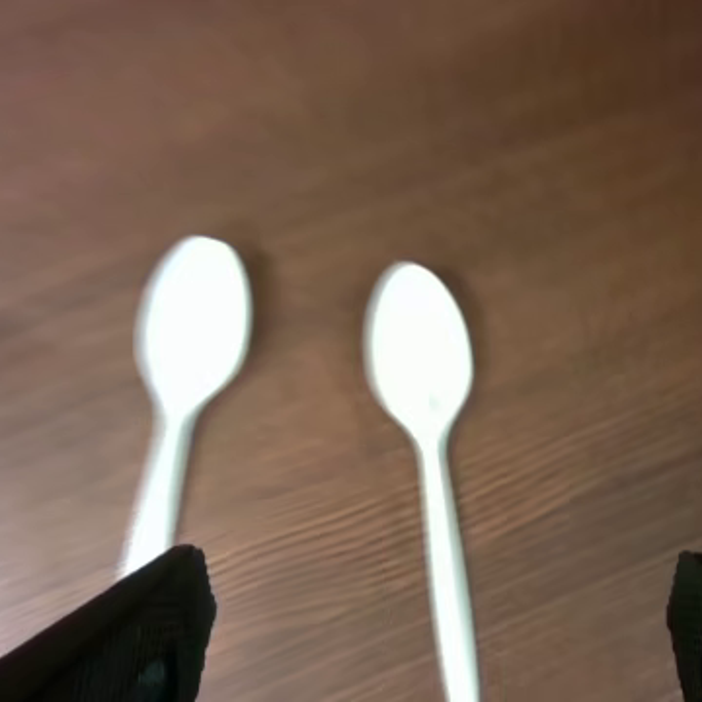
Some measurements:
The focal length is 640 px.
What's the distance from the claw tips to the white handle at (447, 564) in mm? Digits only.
144
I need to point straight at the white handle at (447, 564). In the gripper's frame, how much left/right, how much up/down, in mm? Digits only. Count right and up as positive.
(3, -97)
